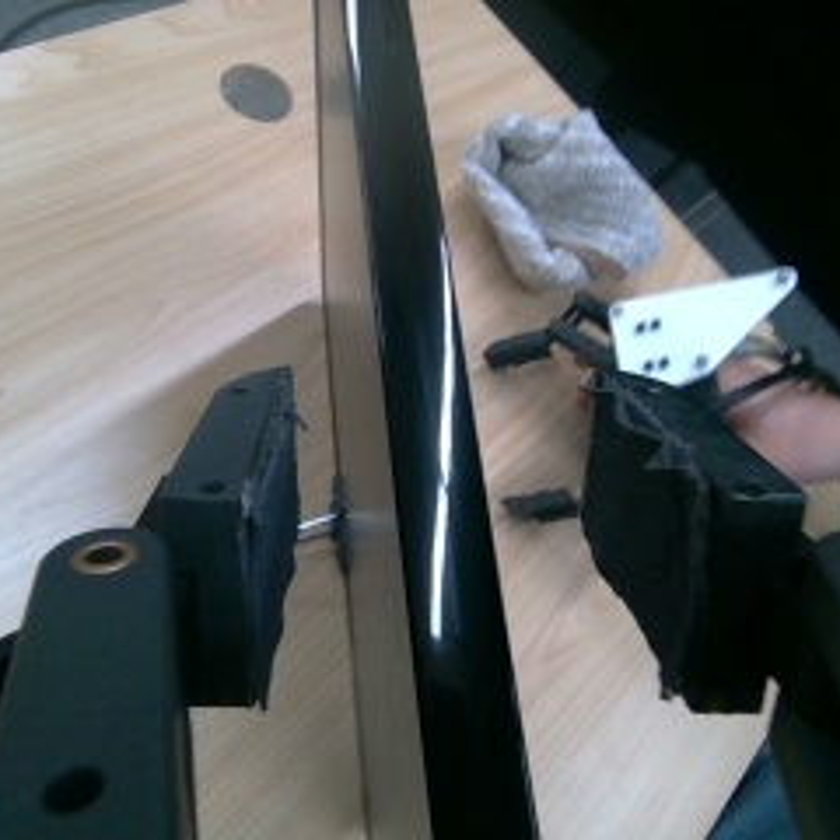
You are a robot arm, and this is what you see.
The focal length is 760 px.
What's the minimum gripper opening that fits around the grey fuzzy cloth (cm)? Roughly is fine. Don't use digits.
nine centimetres
I want to know how far the grey fuzzy cloth is from the camera. (Unit: cm) Roughly is fine. Don't use digits.
forty-eight centimetres
